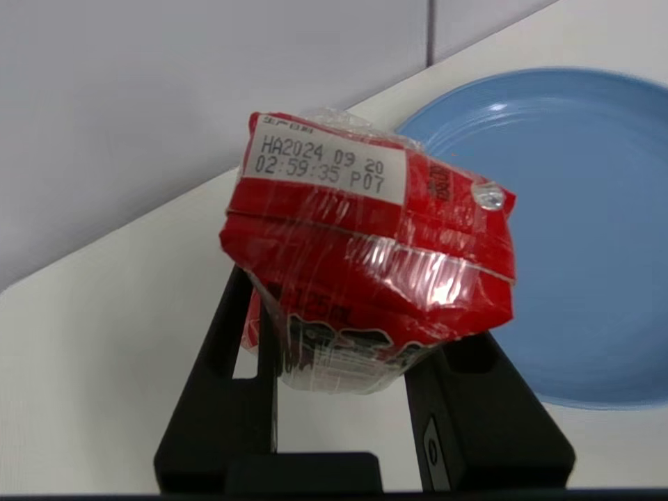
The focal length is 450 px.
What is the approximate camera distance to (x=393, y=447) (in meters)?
0.221

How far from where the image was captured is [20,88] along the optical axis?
0.718ft

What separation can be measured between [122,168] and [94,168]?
1.8 cm

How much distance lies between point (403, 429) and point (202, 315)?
134 millimetres

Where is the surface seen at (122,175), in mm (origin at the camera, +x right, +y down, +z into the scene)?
(-143, -51, 293)

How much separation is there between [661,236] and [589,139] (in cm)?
7.0

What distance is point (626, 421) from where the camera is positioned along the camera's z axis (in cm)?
21.3

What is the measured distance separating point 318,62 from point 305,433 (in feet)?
0.753

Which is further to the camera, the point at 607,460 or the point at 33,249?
the point at 33,249

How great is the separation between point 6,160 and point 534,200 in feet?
1.008

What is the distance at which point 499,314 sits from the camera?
2.94 inches

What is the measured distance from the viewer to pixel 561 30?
1.108 ft

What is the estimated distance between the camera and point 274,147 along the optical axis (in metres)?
0.076

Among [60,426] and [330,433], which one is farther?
[60,426]

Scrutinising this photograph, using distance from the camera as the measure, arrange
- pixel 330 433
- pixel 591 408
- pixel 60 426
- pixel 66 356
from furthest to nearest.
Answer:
pixel 66 356
pixel 60 426
pixel 330 433
pixel 591 408

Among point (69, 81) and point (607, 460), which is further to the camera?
point (69, 81)

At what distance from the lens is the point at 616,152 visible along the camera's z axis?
0.904ft

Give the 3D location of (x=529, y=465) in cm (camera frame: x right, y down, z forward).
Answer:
(2.8, 3.1, 6.5)

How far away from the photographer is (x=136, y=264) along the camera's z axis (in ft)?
0.973

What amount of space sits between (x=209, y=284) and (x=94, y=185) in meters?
0.104

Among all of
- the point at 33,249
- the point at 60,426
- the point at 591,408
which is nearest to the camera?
the point at 591,408

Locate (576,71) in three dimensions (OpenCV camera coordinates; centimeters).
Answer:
(14.5, -10.7, 27.9)

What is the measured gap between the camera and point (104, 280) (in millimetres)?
294
